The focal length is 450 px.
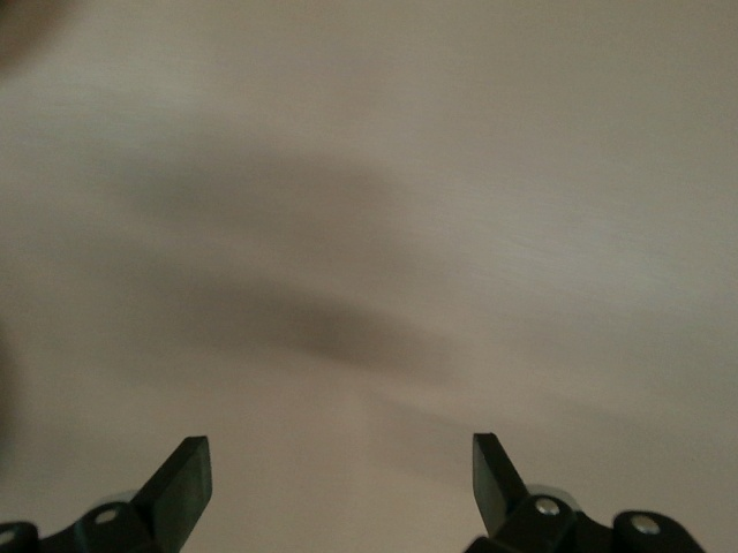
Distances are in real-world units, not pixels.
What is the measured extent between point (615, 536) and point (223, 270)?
199 mm

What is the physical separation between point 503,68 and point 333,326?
0.154 metres

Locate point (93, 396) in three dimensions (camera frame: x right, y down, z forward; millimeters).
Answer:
(-154, 66, 246)

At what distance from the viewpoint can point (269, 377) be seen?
0.241 metres

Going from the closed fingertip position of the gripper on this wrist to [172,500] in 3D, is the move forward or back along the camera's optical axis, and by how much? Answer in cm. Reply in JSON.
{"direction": "back", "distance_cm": 4.3}

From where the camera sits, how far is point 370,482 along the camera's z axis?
0.248 metres

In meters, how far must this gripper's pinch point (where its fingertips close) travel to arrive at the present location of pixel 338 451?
0.090

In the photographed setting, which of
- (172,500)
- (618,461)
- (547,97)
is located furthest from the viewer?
(618,461)

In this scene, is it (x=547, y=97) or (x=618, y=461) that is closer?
(x=547, y=97)

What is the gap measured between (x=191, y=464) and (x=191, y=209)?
138 mm

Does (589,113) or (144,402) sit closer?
(589,113)

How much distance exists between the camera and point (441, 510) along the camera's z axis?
0.819 ft

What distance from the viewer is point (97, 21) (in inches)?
8.48

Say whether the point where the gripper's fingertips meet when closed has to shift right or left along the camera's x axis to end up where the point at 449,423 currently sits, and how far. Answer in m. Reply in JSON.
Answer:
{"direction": "right", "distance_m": 0.053}

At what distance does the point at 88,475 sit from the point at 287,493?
0.379 feet

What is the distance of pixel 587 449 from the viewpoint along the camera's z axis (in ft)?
0.793

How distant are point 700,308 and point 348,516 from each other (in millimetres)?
220

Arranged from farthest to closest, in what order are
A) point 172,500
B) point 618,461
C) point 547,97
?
1. point 618,461
2. point 547,97
3. point 172,500

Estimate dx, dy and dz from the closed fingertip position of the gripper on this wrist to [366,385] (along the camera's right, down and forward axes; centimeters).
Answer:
(0.8, -0.2, 7.6)

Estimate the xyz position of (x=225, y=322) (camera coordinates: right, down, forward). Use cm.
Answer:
(-7.7, 2.3, 23.7)

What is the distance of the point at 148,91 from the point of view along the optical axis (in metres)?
0.221

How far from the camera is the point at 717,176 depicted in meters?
0.219

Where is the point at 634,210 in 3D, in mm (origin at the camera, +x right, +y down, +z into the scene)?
(132, -34, 223)

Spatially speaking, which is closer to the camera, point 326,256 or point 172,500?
point 172,500

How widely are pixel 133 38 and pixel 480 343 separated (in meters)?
0.232

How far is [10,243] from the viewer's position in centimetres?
23.3

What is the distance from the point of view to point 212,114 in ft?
0.729
